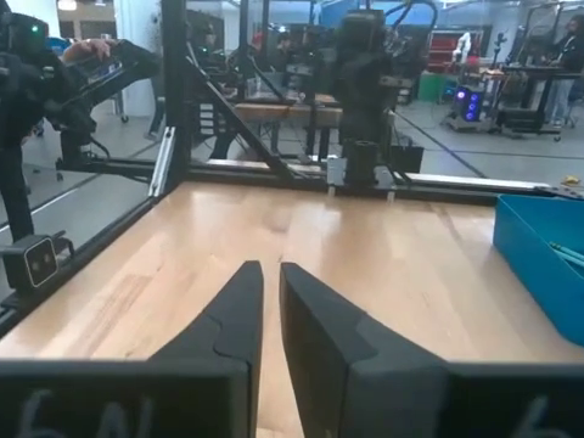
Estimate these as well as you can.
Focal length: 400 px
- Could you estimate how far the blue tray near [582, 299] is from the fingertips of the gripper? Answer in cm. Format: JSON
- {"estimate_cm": 38.1}
